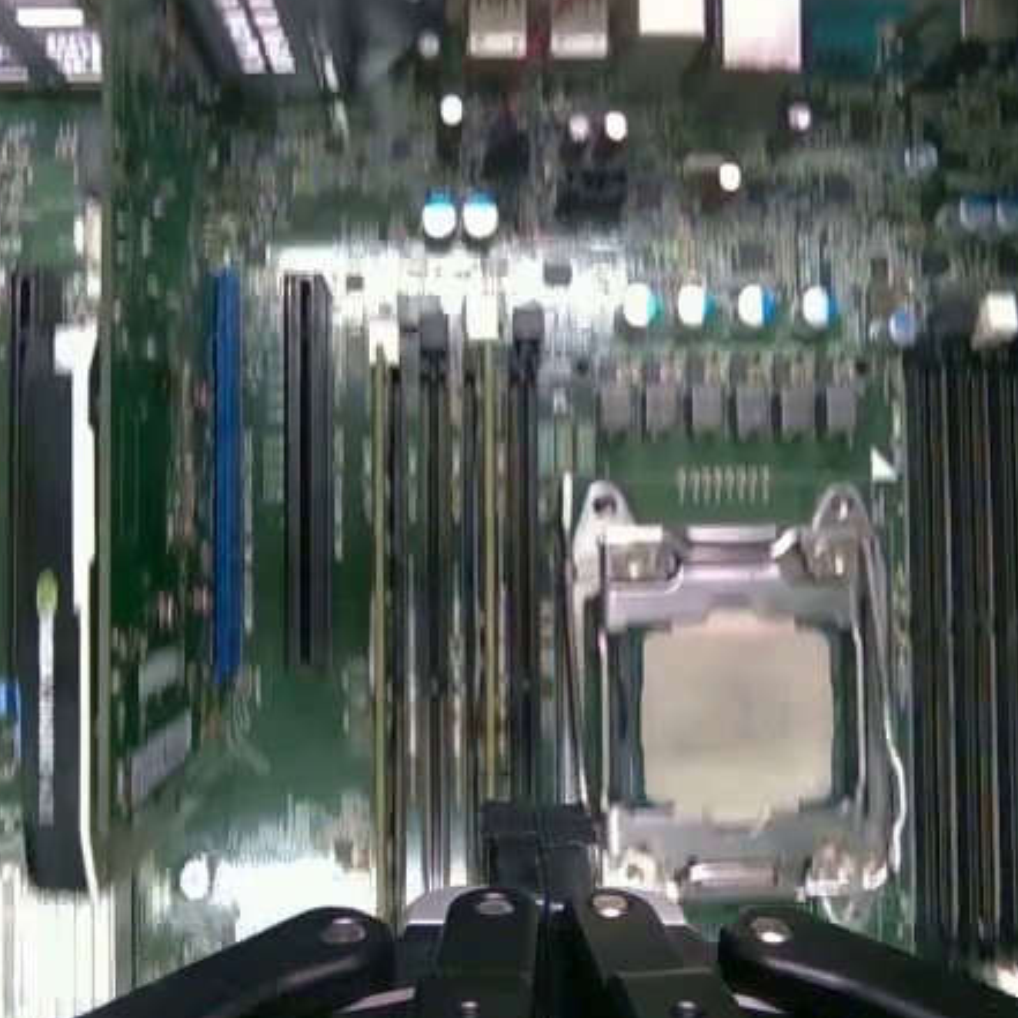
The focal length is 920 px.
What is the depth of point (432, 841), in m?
0.205
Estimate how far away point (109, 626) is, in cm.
13.7
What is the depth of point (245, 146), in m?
0.211
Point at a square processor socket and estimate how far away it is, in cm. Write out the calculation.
Location: (739, 686)
Edges: (737, 615), (737, 822)
Size in the image = 822 - 615 = 207 px
True size ≈ 4.6 cm
Distance from the camera = focal length × true size / size in the image = 920 × 4.6 / 207 = 20.4 cm
